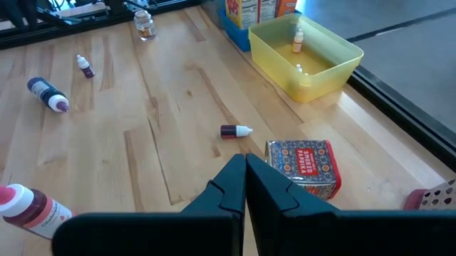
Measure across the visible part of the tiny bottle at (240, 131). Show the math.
Actual size ≈ 4.9 cm
Edge pixels: (220, 131), (252, 131)
Apparent size = 252 - 220 = 32 px
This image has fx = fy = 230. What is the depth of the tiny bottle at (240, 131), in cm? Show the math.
Depth = focal length · actual size / apparent size = 230 · 4.9 / 32 = 35.2 cm
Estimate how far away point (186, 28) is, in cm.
59.8
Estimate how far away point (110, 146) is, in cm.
36.7
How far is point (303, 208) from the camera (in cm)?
6.1
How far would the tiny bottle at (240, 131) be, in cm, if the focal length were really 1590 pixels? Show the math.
Depth = focal length · actual size / apparent size = 1590 · 4.9 / 32 = 243.5 cm
